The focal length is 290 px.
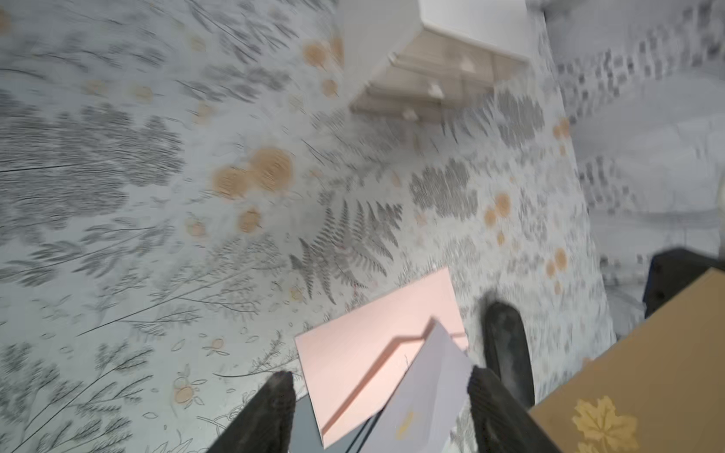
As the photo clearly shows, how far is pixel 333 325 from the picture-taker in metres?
0.33

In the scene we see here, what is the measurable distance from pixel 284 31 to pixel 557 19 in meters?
0.66

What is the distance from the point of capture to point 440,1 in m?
0.24

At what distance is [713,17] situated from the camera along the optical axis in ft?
1.46

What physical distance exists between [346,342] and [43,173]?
291mm

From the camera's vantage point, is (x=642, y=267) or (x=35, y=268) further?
(x=642, y=267)

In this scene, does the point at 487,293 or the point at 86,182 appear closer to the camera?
the point at 86,182

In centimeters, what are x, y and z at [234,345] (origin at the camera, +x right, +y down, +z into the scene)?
(-11.8, 10.4, 28.2)

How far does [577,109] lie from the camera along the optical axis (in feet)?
2.11

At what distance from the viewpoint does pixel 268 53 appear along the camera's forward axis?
1.047 feet

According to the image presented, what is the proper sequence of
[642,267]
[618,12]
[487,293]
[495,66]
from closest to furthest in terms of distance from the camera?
1. [495,66]
2. [487,293]
3. [618,12]
4. [642,267]

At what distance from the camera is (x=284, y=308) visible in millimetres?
305

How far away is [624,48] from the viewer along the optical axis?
54.9cm

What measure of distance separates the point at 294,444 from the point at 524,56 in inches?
17.24

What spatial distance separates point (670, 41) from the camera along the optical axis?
1.623ft

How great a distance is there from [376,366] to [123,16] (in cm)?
40.4

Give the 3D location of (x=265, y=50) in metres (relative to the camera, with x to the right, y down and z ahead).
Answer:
(-0.104, -0.179, 0.318)

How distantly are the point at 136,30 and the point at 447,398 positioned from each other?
505 millimetres

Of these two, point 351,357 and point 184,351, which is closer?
point 184,351

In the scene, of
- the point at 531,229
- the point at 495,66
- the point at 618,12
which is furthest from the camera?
the point at 618,12

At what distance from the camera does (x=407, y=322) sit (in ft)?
1.21

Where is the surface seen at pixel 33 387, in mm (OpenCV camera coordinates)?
(-232, 106, 223)

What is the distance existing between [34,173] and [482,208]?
490mm
